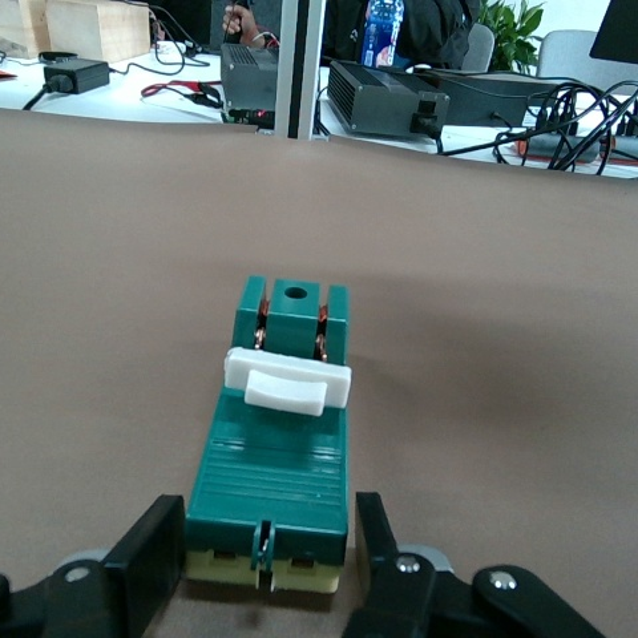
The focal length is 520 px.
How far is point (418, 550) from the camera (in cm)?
15.1
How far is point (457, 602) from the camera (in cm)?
10.7
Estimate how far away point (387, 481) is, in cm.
18.0
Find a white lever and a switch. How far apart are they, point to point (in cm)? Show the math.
White lever: pixel (286, 384), depth ≈ 14.6 cm
Switch: pixel (278, 460), depth ≈ 14.7 cm
Offset across the image ≈ 2.2 cm
Depth offset = 14.7 - 14.6 = 0.1 cm
Distance = √(offset across the image² + depth offset²) = √(2.2² + 0.1²) = 2.2 cm
